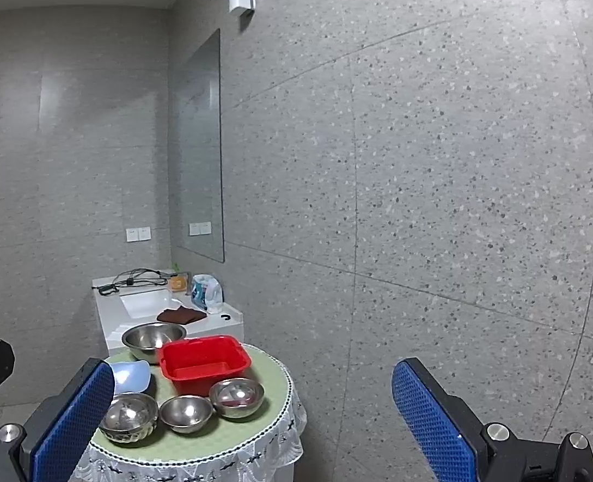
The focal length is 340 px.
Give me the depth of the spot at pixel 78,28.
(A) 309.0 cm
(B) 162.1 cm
(B) 162.1 cm
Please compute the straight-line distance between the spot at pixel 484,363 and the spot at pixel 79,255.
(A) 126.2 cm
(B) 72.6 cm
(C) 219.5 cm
(C) 219.5 cm
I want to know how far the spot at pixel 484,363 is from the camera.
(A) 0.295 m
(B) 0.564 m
(B) 0.564 m
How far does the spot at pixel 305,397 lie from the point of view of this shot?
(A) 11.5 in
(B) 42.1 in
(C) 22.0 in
(B) 42.1 in
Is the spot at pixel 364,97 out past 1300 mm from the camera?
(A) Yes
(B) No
(B) No
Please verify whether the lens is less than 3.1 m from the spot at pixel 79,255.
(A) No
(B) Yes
(B) Yes
